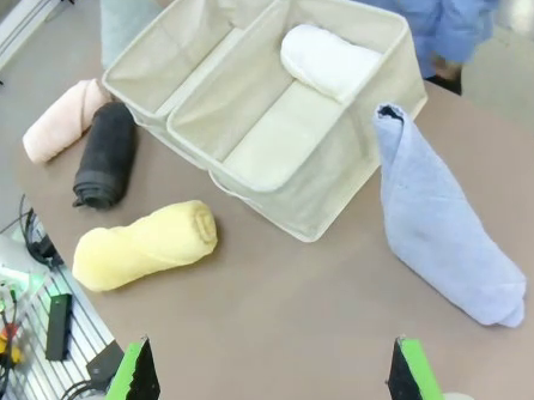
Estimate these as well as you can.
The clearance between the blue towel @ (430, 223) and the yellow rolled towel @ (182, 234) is 23.3 cm.
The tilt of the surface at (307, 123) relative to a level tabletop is 1 degree.
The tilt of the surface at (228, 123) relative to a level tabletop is 88 degrees.
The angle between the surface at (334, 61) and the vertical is 63 degrees.
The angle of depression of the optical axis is 55 degrees.
